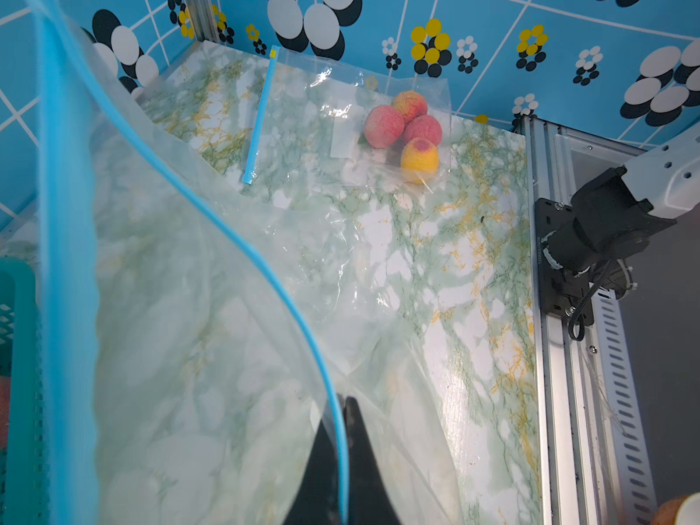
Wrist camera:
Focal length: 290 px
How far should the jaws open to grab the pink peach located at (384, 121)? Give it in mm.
62 millimetres.

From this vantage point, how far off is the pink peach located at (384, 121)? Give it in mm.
500 millimetres.

